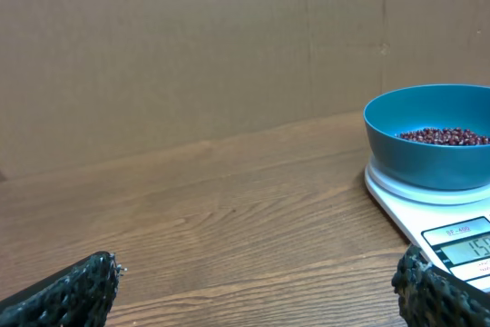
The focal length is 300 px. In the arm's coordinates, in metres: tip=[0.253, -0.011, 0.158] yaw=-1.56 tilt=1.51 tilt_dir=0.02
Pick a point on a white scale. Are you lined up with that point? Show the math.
White scale: at (478, 228)
Where the gripper would land if lowered straight down: below the image
Error right in the image ≈ 0.188 m
Error up in the image ≈ 0.147 m
Image right, in the arm's axes = (cos(yaw), sin(yaw)) = (cos(-1.56), sin(-1.56)) = (0.011, -1.000)
Image up, in the arm's axes = (-sin(yaw), cos(yaw)) = (1.000, 0.011)
Move = error right · image right + error up · image up = 0.188 · (0.011, -1.000) + 0.147 · (1.000, 0.011) = (0.149, -0.186) m
New position = tip + move = (0.253, -0.011) + (0.149, -0.186) = (0.402, -0.197) m
Length of the move = √(0.149² + (-0.186)²) = 0.238 m
Lined up (within 0.02 m)? 0.238 ≥ 0.02, so no
